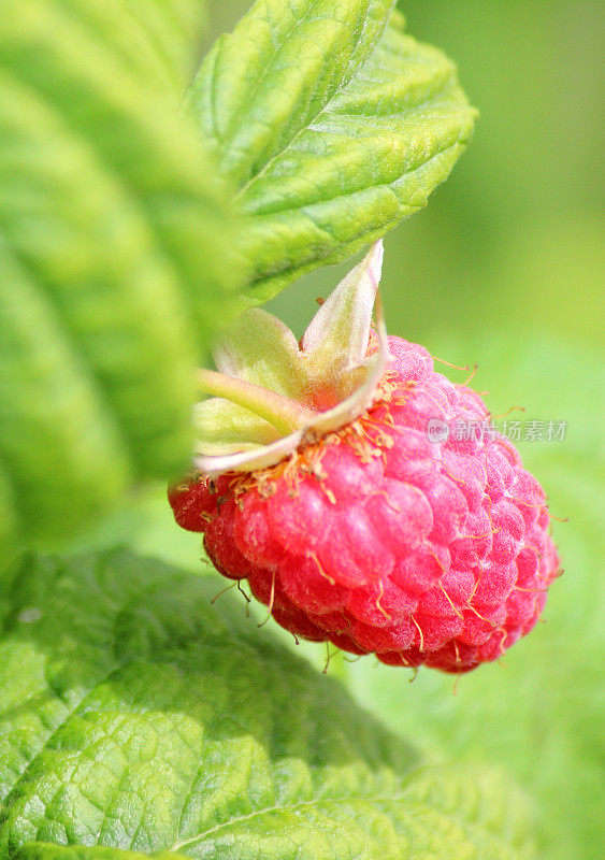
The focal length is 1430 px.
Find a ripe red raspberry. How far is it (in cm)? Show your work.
Location: (391, 528)
Edge pixels: (175, 515), (552, 544)
Apparent span = sqrt((552 - 175)**2 + (544 - 515)**2) = 378 px
True span ~ 2.1 cm
Depth = focal length * true span / apparent span = 1430 * 2.1 / 378 = 7.9 cm
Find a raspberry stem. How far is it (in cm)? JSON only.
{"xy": [256, 400], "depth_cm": 7.8}
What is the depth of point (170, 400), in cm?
5.6
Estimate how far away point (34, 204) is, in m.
0.054
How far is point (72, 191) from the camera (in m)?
0.054
